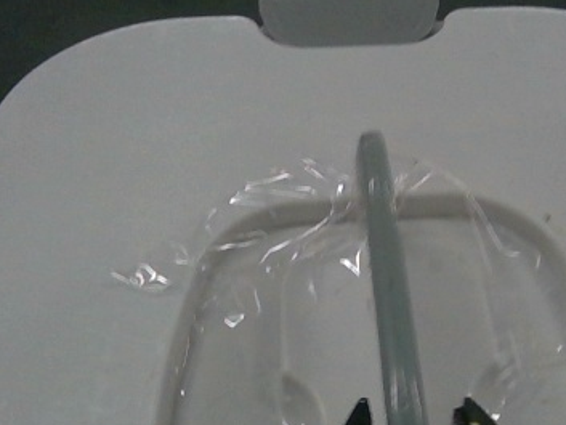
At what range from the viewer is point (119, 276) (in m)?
0.153

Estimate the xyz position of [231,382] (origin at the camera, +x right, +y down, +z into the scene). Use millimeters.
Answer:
(-10, 35, 132)

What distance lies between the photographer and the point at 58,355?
138 millimetres

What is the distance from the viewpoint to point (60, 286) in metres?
0.152

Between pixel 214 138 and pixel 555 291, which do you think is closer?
pixel 555 291

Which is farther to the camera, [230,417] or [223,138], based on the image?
[223,138]

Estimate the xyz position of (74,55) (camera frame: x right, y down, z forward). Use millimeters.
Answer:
(-64, -48, 217)

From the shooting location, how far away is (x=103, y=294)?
149 mm

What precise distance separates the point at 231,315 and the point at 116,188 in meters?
0.052

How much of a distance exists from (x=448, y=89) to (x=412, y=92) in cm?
1.1

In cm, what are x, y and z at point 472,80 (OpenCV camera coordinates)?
(5.7, -4.0, 19.4)

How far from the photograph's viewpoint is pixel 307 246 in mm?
154

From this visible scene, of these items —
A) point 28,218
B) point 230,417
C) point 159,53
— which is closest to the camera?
point 230,417

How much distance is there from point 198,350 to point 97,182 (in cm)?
6.1

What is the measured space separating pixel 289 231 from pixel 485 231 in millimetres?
47

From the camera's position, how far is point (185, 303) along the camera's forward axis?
0.477 feet

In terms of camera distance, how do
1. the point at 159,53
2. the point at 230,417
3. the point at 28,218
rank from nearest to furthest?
the point at 230,417 → the point at 28,218 → the point at 159,53

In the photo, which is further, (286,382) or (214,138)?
(214,138)

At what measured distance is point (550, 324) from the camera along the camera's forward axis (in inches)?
5.23

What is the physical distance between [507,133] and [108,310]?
0.114 metres

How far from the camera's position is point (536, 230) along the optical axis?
15.1 centimetres

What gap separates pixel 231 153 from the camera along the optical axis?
18.0cm
